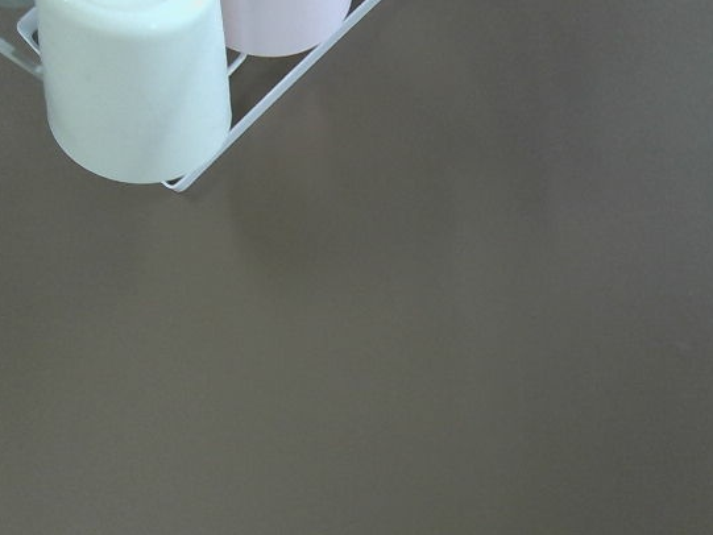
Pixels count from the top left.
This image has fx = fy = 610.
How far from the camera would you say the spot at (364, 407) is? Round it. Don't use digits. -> thirty-five centimetres
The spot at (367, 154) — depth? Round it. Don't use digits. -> thirty-five centimetres
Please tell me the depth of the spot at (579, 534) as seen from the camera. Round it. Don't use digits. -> thirty-five centimetres
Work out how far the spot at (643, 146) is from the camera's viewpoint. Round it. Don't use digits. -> thirty-five centimetres
